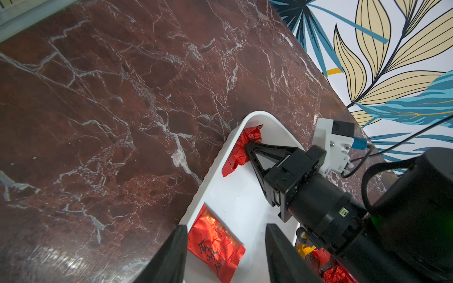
How far must I push the gripper forward so the fingertips line up with the red sachet at (211, 243), in centimeters? Tell me briefly. Answer: Around 7.8 centimetres forward.
To aim at the red sachet at (211, 243), where should the TCP go, across and up or down, in centimeters? Tell me briefly. Answer: Shift it 2.1 centimetres to the left and 13.7 centimetres down.
